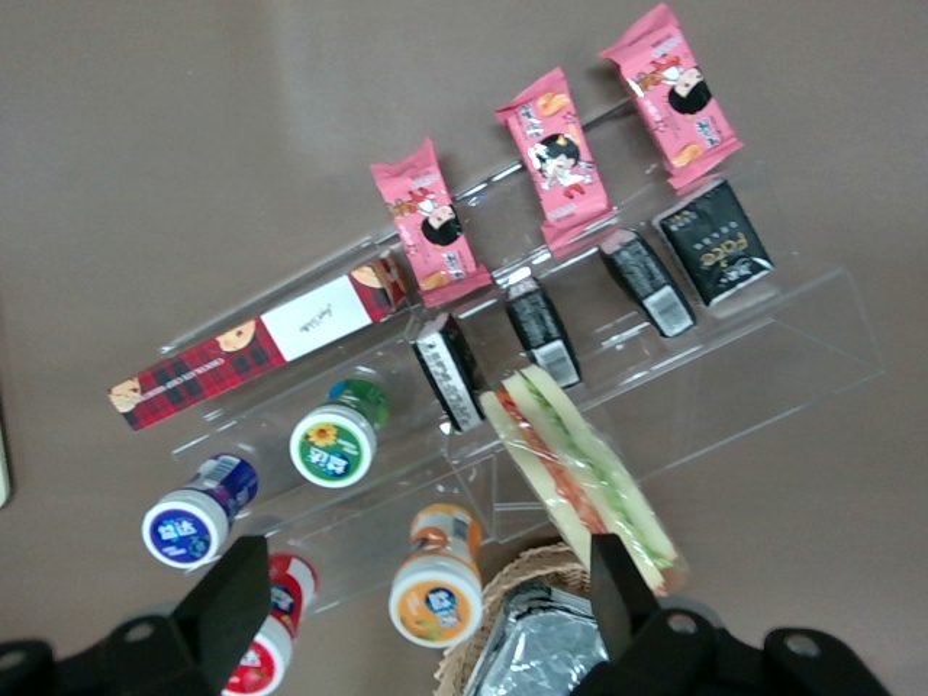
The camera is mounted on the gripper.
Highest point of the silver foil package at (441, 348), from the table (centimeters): 14.3
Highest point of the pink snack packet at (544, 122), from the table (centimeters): 6.7
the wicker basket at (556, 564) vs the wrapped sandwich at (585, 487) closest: wrapped sandwich
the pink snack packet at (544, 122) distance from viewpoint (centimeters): 41.2
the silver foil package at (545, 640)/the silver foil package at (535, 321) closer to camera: silver foil package at (535, 321)
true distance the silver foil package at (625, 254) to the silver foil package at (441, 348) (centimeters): 13.5
